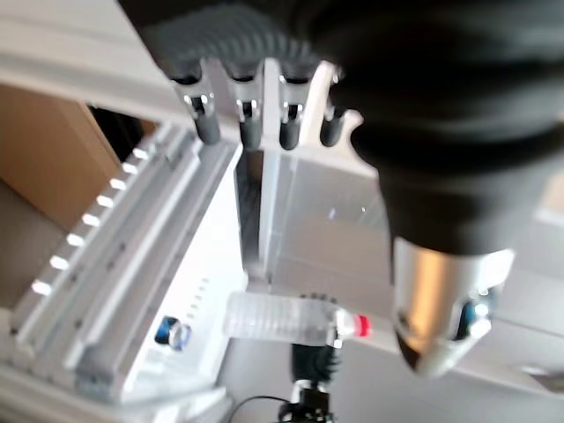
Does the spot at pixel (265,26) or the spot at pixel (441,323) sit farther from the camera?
The spot at pixel (441,323).
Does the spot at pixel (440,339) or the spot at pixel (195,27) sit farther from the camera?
The spot at pixel (440,339).
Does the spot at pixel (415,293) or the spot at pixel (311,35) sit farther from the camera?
The spot at pixel (415,293).
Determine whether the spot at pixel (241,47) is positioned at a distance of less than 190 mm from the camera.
Yes.
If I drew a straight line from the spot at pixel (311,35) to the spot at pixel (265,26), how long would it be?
Roughly 12 mm.
